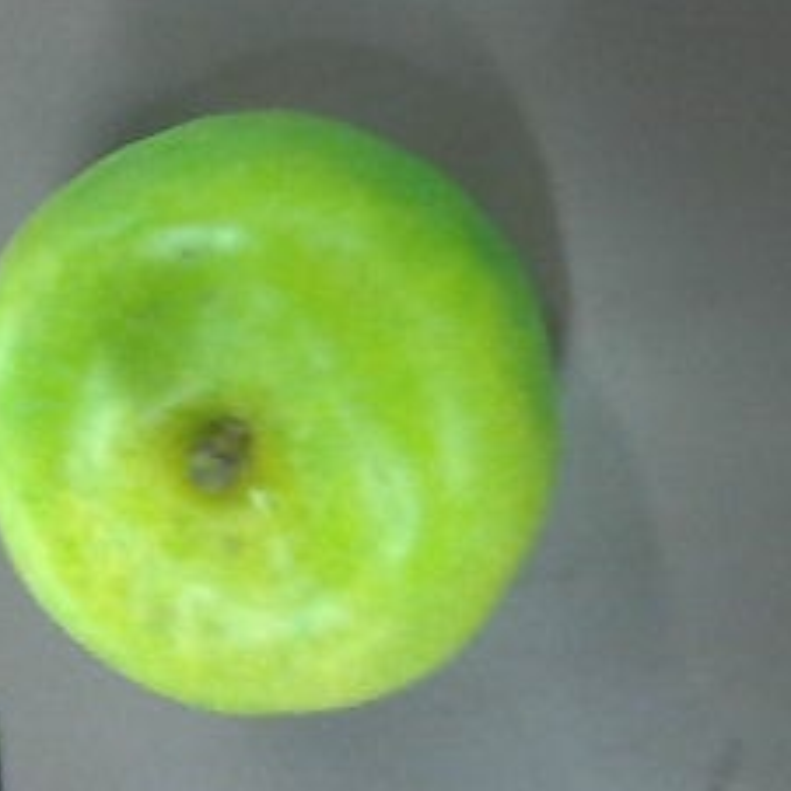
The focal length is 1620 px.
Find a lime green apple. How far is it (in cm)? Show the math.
Position in the image: (260, 411)
Edge pixels: (231, 118), (291, 713)
Apparent size = sqrt((291 - 231)^2 + (713 - 118)^2) = 598 px
Physical size ≈ 8.3 cm
Distance from the camera = focal length * physical size / apparent size = 1620 * 8.3 / 598 = 22.5 cm
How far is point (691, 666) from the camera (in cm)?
26.0
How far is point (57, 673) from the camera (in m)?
0.27
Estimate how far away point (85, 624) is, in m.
0.22
